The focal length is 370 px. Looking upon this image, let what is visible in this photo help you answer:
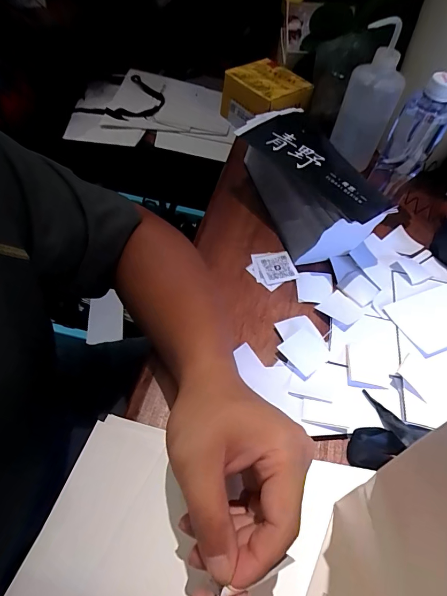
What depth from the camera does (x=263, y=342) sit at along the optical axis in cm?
40.4

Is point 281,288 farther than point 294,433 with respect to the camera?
Yes

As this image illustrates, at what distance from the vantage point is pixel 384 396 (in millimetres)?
376

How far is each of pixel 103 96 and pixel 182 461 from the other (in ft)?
3.912

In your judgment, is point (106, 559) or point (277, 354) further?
point (277, 354)

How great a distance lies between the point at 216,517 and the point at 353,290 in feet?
1.074

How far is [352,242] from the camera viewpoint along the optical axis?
437mm

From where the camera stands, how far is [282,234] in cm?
48.0

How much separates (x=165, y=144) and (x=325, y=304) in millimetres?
742

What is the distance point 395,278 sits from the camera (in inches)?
18.54

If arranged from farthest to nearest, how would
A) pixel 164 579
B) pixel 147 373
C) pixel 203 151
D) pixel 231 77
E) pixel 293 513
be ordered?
pixel 203 151 > pixel 231 77 > pixel 147 373 > pixel 164 579 > pixel 293 513

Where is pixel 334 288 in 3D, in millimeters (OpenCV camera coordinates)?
(138, -12, 453)

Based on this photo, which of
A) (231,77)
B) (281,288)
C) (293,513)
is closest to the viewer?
(293,513)

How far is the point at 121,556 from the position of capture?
0.855 feet

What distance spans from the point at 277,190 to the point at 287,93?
21.1 cm

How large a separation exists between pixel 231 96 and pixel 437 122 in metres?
0.327

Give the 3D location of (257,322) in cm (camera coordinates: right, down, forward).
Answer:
(3.9, 2.8, 41.9)

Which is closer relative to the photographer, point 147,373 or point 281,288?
point 147,373

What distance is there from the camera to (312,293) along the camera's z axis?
44.6cm

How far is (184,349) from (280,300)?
0.178m

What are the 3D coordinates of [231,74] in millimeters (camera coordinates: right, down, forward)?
(13, -363, 596)

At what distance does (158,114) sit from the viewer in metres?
1.022

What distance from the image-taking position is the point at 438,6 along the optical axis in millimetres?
489
